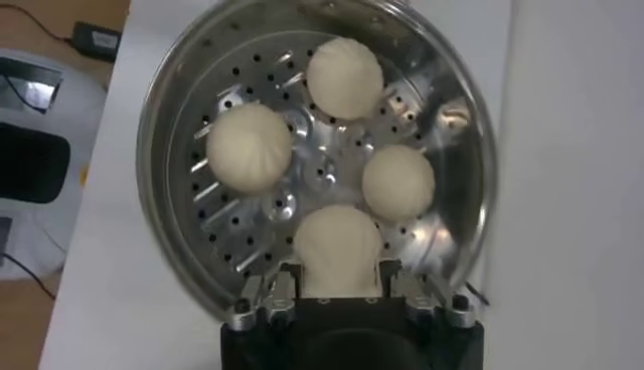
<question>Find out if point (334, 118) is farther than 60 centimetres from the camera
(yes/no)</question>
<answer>No.</answer>
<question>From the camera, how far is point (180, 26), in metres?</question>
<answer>0.453 metres.</answer>
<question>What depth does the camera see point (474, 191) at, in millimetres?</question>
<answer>305 millimetres.</answer>
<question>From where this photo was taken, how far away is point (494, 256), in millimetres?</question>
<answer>545 millimetres.</answer>
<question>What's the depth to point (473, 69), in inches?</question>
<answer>22.3 inches.</answer>
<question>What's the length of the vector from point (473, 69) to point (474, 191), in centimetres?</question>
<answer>35.5 centimetres.</answer>
